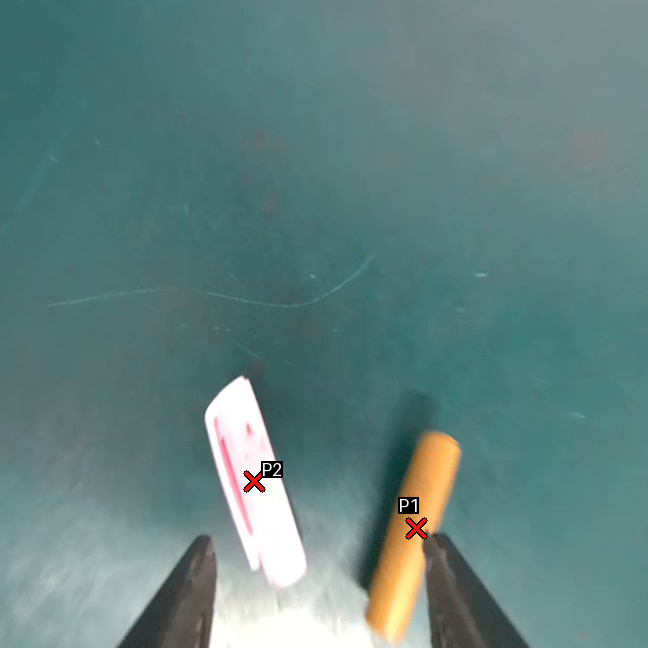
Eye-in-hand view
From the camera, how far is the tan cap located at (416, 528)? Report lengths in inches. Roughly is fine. 5 inches.
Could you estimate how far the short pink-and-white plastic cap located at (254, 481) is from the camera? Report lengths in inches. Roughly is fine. 5 inches.
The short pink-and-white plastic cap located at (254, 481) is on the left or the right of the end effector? Left.
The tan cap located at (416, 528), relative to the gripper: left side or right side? Right.
